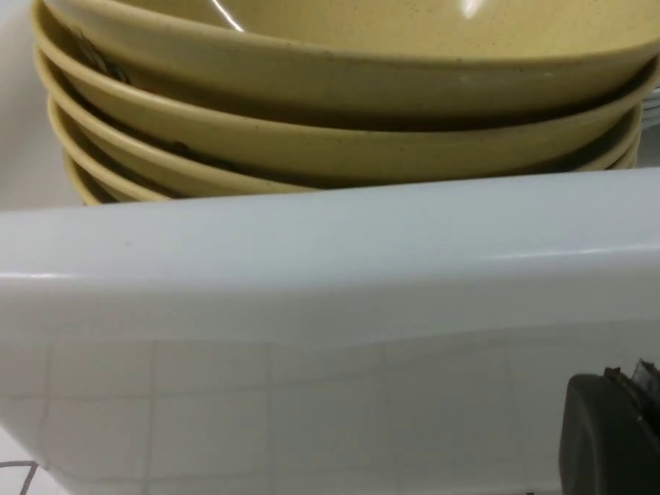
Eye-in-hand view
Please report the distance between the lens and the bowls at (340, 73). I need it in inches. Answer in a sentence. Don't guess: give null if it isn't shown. I'd say 6.0 in.
